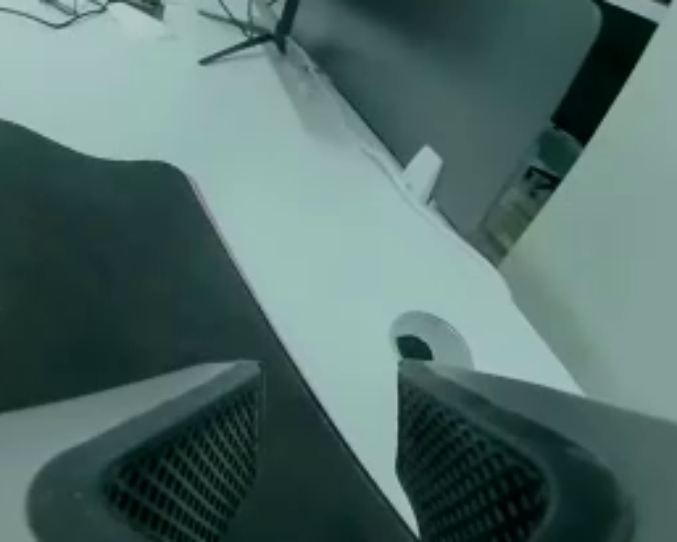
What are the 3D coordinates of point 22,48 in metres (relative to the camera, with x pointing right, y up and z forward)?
(-0.404, 0.256, 0.369)

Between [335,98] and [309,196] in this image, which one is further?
[335,98]

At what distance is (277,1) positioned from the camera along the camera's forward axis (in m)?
0.379

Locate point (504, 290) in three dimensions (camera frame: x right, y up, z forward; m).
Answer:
(0.155, -0.023, 0.367)

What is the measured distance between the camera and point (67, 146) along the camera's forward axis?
29.7 cm

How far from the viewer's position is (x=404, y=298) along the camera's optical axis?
316 millimetres

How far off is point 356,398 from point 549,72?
28.4 cm

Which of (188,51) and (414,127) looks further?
(188,51)

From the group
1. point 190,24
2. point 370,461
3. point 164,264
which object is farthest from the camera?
point 190,24

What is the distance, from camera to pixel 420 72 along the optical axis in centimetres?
41.0

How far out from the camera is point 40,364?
0.177 m

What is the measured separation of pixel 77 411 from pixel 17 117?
370 mm

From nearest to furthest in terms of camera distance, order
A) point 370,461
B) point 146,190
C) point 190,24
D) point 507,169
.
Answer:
point 370,461 < point 146,190 < point 507,169 < point 190,24

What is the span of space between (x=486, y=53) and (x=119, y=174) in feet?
1.130

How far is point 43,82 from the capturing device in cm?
34.0

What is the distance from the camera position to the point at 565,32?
0.253 m

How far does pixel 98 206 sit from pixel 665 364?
24.88 inches

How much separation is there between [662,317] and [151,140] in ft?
2.054

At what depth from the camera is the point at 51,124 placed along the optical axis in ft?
1.000

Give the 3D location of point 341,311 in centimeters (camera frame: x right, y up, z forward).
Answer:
(0.2, -2.9, 28.6)

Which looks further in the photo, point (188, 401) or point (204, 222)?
point (204, 222)

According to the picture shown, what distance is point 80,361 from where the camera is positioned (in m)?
0.188

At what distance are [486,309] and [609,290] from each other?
29.1cm
